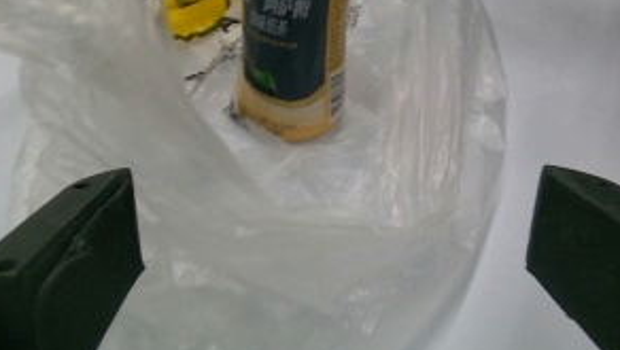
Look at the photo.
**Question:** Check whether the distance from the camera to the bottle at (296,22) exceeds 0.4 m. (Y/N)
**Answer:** N.

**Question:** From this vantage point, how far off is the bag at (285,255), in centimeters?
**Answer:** About 20.3 cm.

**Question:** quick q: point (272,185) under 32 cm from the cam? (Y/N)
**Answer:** Y.

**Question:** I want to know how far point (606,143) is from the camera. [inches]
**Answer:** About 10.4 in.

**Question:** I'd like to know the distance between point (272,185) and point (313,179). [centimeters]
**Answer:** About 2.1 cm.

